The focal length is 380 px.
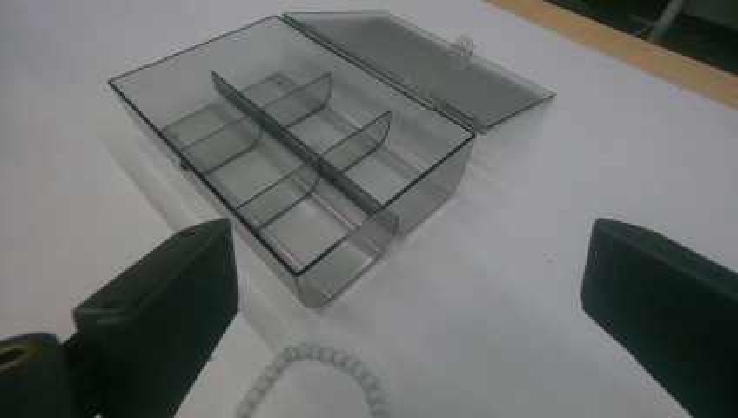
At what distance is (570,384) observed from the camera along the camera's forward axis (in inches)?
6.67

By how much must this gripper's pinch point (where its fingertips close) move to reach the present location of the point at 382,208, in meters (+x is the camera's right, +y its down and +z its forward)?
(-0.003, -0.007, 0.057)

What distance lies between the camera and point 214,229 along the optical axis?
0.269 feet

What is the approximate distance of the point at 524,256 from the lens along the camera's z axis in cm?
20.9

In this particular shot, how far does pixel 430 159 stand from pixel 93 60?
297 millimetres

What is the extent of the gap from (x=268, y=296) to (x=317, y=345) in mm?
36

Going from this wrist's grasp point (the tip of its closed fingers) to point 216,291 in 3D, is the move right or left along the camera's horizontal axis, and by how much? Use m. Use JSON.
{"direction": "left", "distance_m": 0.041}

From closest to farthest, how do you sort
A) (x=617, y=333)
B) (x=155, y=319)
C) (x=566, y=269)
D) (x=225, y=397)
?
(x=155, y=319) < (x=617, y=333) < (x=225, y=397) < (x=566, y=269)

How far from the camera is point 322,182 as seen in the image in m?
0.228

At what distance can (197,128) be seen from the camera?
265mm

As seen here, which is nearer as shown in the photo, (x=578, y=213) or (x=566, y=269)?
(x=566, y=269)

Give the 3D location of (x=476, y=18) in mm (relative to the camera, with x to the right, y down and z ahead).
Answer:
(107, -190, 375)

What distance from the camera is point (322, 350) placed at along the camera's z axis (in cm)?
17.5

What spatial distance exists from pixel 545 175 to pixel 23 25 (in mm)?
465

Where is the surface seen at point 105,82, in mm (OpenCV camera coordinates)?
(-208, -100, 297)

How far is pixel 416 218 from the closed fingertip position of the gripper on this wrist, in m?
0.103

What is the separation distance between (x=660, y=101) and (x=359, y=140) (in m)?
0.248

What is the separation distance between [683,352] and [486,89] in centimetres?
26.6

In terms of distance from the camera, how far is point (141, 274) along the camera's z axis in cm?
6.5

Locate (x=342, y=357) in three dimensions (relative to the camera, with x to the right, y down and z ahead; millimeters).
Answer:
(-12, 69, 174)

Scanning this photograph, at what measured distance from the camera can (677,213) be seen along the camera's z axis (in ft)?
0.757

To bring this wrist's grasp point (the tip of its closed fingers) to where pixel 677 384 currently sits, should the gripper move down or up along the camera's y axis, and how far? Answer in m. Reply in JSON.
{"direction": "down", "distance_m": 0.026}

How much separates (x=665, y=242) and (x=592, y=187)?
0.611ft

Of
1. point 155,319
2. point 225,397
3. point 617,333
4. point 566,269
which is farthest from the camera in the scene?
point 566,269

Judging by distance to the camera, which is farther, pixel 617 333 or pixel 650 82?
pixel 650 82

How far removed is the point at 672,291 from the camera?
6.9 cm

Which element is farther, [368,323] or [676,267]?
[368,323]
